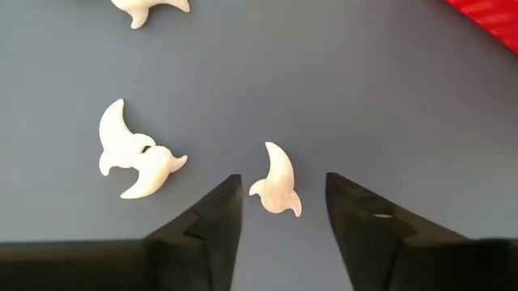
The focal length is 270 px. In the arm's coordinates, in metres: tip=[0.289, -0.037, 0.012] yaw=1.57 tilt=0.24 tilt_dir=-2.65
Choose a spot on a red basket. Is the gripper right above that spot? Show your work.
Red basket: at (494, 13)
Spot straight below the gripper: (284, 181)
Error right in the picture ~ 0.078 m
Error up in the picture ~ 0.069 m
Picture right, in the arm's axes = (cos(yaw), sin(yaw)) = (cos(1.57), sin(1.57)) = (0.001, 1.000)
Picture up, in the arm's axes = (-sin(yaw), cos(yaw)) = (-1.000, 0.001)
Move = error right * picture right + error up * picture up = 0.078 * (0.001, 1.000) + 0.069 * (-1.000, 0.001) = (-0.069, 0.078) m
Target = tip + move = (0.289, -0.037) + (-0.069, 0.078) = (0.220, 0.041) m
Distance to move = sqrt((-0.069)**2 + 0.078**2) = 0.104 m
Lined up (within 0.02 m)? 0.104 >= 0.02, so no
